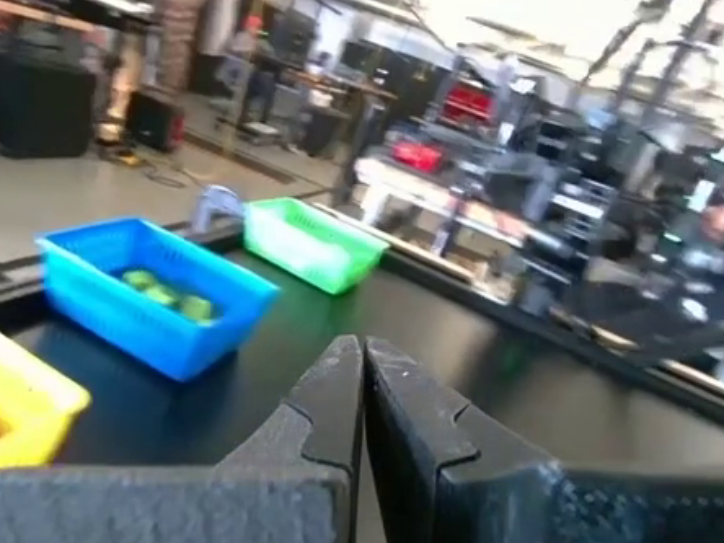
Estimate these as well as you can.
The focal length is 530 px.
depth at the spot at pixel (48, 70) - 308 centimeters
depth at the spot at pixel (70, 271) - 36 centimeters
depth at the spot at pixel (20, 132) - 307 centimeters
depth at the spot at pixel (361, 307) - 61 centimeters
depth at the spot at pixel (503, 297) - 77 centimeters
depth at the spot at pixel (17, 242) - 224 centimeters
